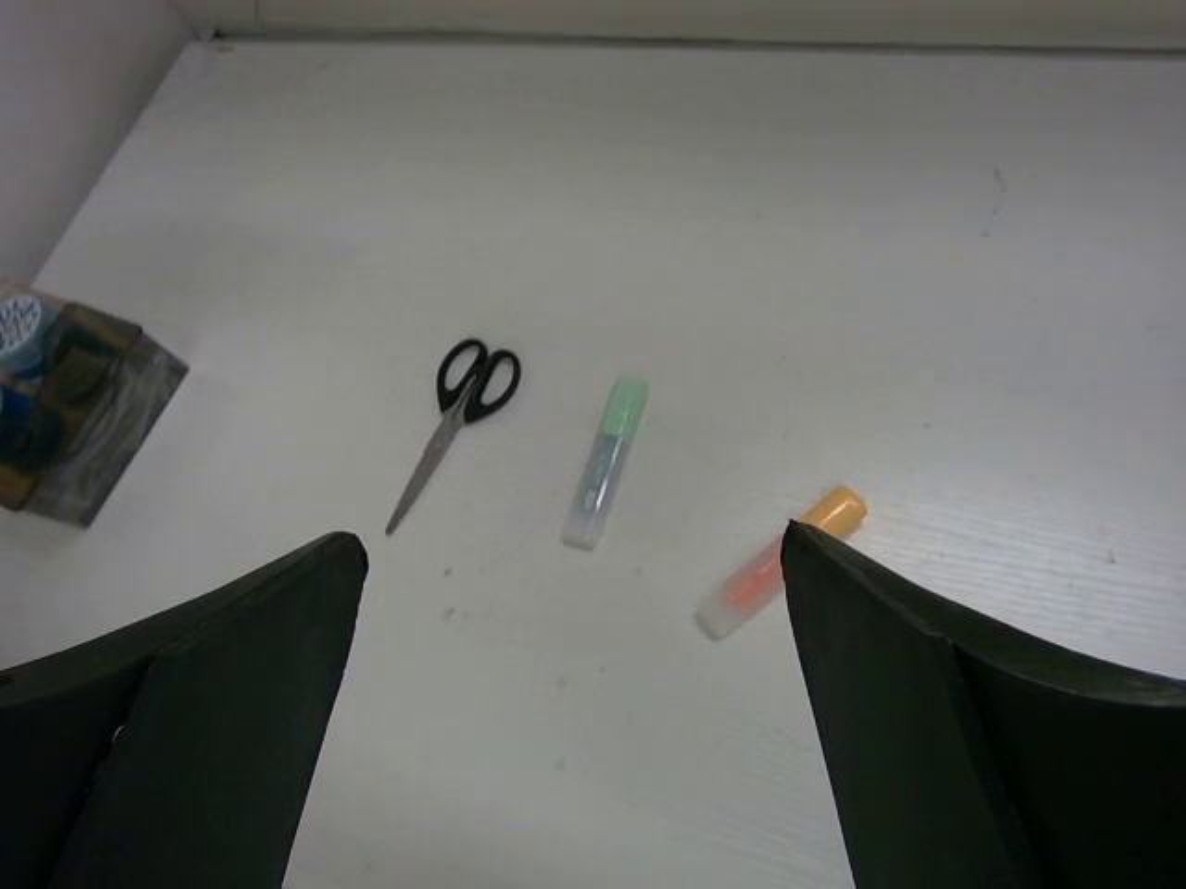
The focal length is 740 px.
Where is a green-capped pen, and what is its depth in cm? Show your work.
Position in the image: (606, 486)
Edges: (577, 546), (635, 378)
Apparent size = sqrt((635 - 577)^2 + (546 - 378)^2) = 178 px
Actual size ≈ 12.2 cm
Depth = focal length * actual size / apparent size = 740 * 12.2 / 178 = 50.7 cm
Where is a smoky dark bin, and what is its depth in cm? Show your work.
Position in the image: (93, 417)
Edges: (34, 514), (99, 311)
Apparent size = sqrt((99 - 34)^2 + (514 - 311)^2) = 213 px
Actual size ≈ 16.3 cm
Depth = focal length * actual size / apparent size = 740 * 16.3 / 213 = 56.6 cm
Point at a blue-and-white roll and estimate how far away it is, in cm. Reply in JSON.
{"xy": [23, 325], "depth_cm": 57.1}
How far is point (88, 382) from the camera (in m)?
0.611
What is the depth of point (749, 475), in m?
0.471
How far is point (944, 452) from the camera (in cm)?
45.0
